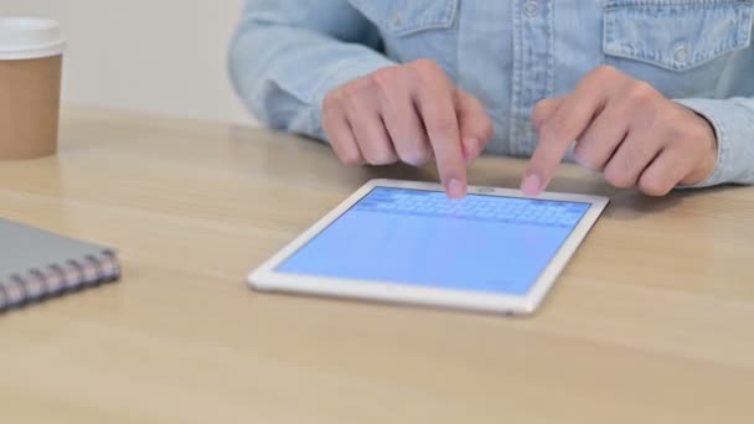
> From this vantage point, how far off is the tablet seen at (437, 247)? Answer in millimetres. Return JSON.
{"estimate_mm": 1013}
